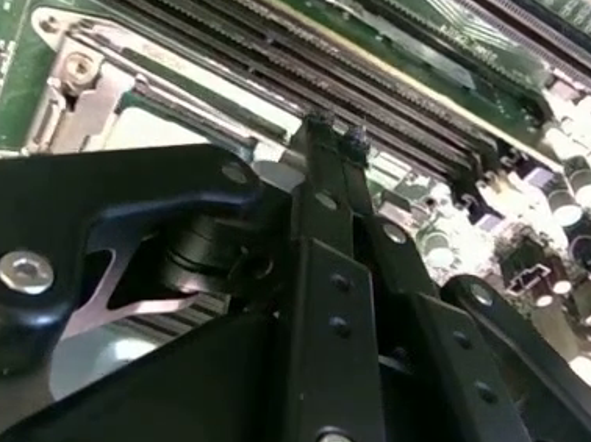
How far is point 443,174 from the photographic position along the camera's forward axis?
7.38 inches

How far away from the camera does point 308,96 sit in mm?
171

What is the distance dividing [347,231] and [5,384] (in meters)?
0.063

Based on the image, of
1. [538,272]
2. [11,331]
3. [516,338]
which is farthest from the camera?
[538,272]

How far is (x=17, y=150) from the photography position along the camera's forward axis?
19.4 centimetres

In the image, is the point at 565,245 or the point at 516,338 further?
the point at 565,245

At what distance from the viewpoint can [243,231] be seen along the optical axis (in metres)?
0.110

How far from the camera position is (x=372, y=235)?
0.120m

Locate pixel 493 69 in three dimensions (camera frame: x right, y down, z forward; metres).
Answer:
(0.054, -0.041, 0.168)

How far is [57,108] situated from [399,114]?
0.098 meters

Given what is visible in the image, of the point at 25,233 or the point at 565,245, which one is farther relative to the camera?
the point at 565,245

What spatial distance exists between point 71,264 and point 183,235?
0.101ft

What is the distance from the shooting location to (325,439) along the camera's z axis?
6.5 centimetres

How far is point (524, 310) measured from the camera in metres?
0.232

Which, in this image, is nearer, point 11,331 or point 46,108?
point 11,331

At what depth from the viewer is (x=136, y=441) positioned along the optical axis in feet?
0.205

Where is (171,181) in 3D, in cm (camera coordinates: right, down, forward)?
(-2.1, -0.7, 10.2)

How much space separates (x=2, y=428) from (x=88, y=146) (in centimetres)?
13.0

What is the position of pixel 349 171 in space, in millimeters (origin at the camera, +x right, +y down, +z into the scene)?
(12, -11, 141)

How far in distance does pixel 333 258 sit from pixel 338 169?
0.042 m

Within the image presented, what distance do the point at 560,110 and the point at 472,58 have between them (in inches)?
1.28

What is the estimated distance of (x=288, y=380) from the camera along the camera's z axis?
71 mm

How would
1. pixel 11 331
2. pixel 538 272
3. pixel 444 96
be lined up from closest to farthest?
pixel 11 331 → pixel 444 96 → pixel 538 272
